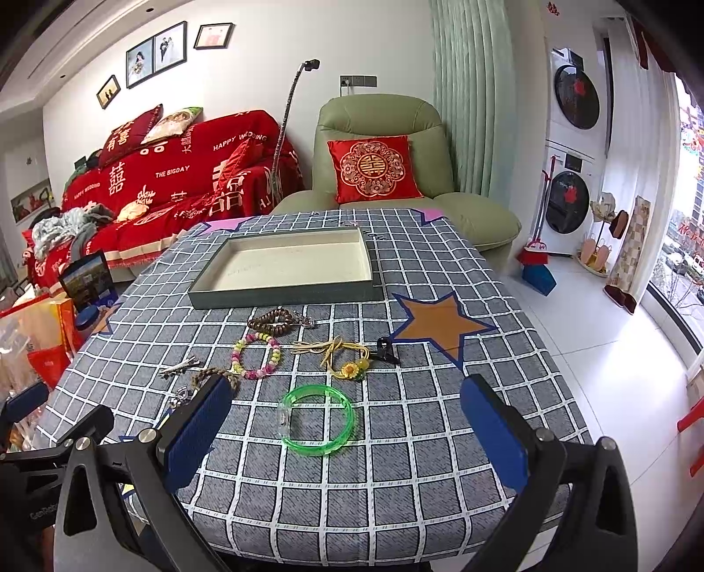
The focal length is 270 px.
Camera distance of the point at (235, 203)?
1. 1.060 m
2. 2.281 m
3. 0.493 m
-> 1.
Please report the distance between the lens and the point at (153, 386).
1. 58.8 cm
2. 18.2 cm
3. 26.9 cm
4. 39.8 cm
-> 3.
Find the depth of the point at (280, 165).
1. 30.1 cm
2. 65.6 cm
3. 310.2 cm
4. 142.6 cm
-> 4.
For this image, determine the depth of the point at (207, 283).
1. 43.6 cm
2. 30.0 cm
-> 1.
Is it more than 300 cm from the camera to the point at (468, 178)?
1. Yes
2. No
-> 2.
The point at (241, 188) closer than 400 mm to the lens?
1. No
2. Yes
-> 1.
